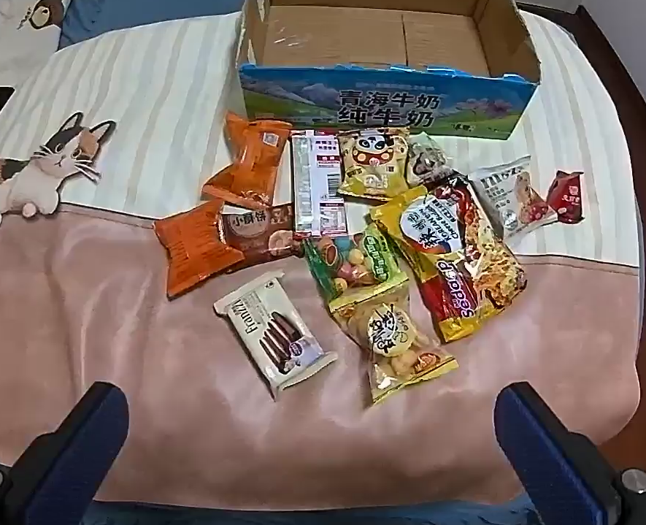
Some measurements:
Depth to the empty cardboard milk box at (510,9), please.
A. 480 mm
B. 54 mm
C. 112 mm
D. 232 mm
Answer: A
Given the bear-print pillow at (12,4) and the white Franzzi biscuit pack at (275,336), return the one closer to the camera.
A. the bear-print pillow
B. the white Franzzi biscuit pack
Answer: B
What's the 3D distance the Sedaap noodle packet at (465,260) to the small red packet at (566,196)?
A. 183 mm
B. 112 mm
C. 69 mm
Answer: A
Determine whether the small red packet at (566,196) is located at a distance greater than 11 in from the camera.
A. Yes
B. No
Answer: A
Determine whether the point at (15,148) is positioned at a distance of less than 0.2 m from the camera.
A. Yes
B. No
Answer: B
